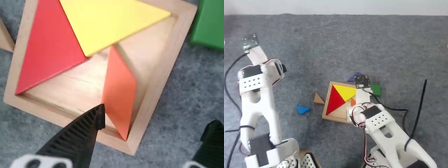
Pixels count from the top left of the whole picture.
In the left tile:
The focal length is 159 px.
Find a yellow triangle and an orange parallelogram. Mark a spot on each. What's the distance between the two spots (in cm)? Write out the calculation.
Yellow triangle: pixel (105, 20), depth ≈ 12.6 cm
Orange parallelogram: pixel (119, 92), depth ≈ 13.0 cm
Difference across the image ≈ 5.8 cm
Depth difference = 13.0 - 12.6 = 0.4 cm
Straight-line distance = √(difference across the image² + depth difference²) = √(5.8² + 0.4²) = 5.8 cm
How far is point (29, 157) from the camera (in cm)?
7.1
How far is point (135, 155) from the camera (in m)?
0.141
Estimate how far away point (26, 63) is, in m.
0.141
